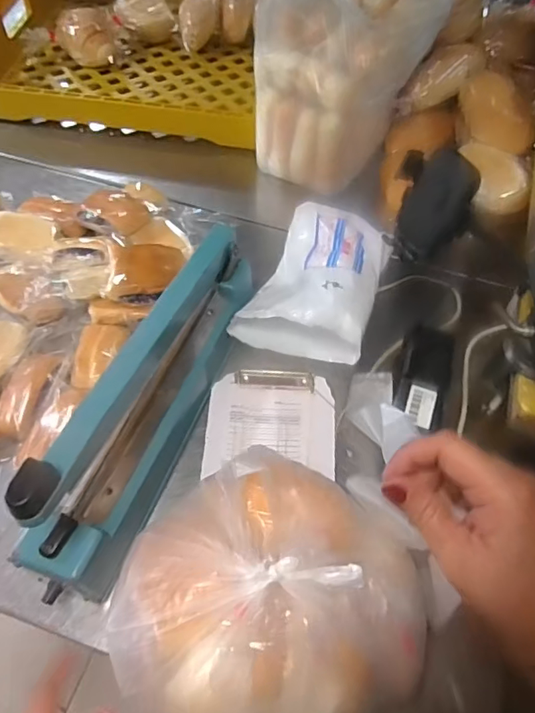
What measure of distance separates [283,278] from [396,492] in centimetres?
46.8

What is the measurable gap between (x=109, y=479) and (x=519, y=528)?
385mm

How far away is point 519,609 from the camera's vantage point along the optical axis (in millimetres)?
253

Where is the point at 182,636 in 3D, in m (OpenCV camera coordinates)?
(-0.056, 0.188, 0.350)

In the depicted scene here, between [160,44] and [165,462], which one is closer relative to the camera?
[165,462]

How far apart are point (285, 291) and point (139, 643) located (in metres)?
0.430

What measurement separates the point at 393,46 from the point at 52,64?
0.680 metres

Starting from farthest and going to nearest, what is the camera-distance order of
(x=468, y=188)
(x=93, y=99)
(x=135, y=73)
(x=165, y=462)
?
(x=135, y=73) > (x=93, y=99) > (x=165, y=462) > (x=468, y=188)

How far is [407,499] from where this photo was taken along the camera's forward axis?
0.918 feet

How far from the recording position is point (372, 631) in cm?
36.1

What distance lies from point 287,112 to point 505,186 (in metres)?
0.352

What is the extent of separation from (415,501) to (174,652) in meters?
0.197

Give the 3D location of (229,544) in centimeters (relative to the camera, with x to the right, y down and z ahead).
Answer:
(-2.7, 13.6, 37.6)

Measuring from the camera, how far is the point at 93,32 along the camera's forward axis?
0.976 meters

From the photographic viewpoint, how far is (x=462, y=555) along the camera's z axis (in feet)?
0.862

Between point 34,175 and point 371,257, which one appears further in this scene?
point 34,175

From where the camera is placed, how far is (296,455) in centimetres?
60.4

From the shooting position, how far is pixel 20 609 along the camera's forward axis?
1.739ft

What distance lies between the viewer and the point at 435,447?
28.0cm

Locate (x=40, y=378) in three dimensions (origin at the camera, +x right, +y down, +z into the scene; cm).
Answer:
(-27.1, 2.6, 62.8)

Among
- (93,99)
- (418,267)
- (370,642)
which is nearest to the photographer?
(370,642)

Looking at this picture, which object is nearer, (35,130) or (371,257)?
(371,257)

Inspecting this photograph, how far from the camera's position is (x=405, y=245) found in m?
0.563
